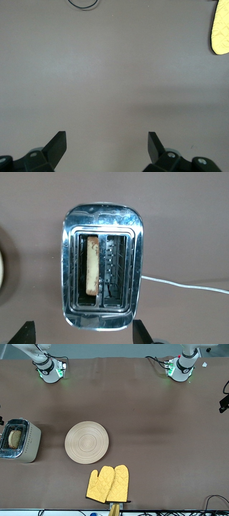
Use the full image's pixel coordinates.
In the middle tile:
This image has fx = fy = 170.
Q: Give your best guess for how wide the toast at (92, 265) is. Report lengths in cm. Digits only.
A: 2.0
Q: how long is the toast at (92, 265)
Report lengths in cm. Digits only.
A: 10.3
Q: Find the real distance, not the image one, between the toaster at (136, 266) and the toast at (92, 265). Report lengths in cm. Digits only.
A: 9.2
